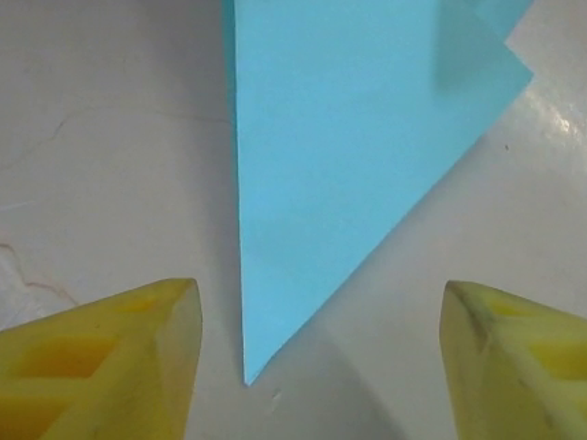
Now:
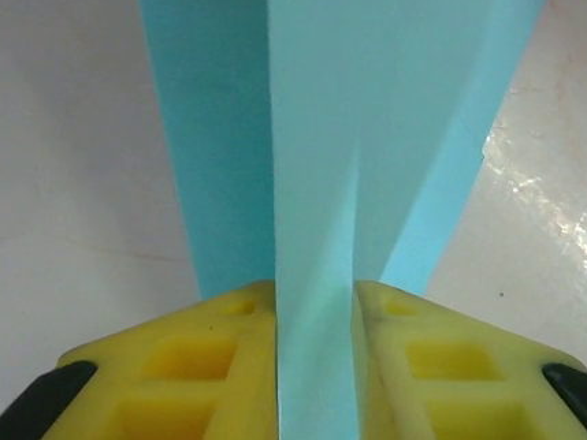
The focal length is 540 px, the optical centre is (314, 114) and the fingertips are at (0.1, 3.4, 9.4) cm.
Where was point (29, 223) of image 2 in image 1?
[123, 96]
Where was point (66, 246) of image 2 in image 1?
[150, 113]
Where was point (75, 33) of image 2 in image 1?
out of view
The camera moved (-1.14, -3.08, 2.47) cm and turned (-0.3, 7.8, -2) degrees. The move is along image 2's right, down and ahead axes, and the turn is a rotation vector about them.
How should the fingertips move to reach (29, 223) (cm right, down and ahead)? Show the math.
Same point in image 1: (123, 96)
Lens distortion: small
Without the rotation = (123, 96) rotated by (0.3, -7.8, 2) degrees = (36, 84)
Parallax in y = 84 - 223 = -139 px
Pixels from centre = 84 - 114 = -30 px
Depth = (focal length · move down - pixels from centre · move ahead) / parallax = (540 · (-3.08) - (-30) · 2.47) / (-139) = (-1663.2 - (-74.1)) / (-139) = -1589.1 / (-139) = 11.4 cm
Right of the camera = (x - centre x) · depth / focal length = (29 - 314) · 11.4 / 540 = -6.0 cm
Down from the camera = (y - centre y) · depth / focal length = (223 - 114) · 11.4 / 540 = 2.3 cm
Offset = (right, down, depth) - fingertips = (-6.0, 2.3, 11.4) - (0.1, 3.4, 9.4) = (-6.1, -1.1, 2.0) cm
Between the fingers? no
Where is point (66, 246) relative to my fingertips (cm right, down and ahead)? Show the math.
Same point in image 1: (150, 113)
Lens distortion: small
Without the rotation = (150, 113) rotated by (0.3, -7.8, 2) degrees = (66, 103)
Parallax in y = 103 - 246 = -143 px
Pixels from centre = 103 - 114 = -11 px
Depth = (focal length · move down - pixels from centre · move ahead) / parallax = (540 · (-3.08) - (-11) · 2.47) / (-143) = (-1663.2 - (-27.17)) / (-143) = -1636.03 / (-143) = 11.4 cm
Right of the camera = (x - centre x) · depth / focal length = (66 - 314) · 11.4 / 540 = -5.2 cm
Down from the camera = (y - centre y) · depth / focal length = (246 - 114) · 11.4 / 540 = 2.8 cm
Offset = (right, down, depth) - fingertips = (-5.2, 2.8, 11.4) - (0.1, 3.4, 9.4) = (-5.3, -0.6, 2.0) cm
Between the fingers? no
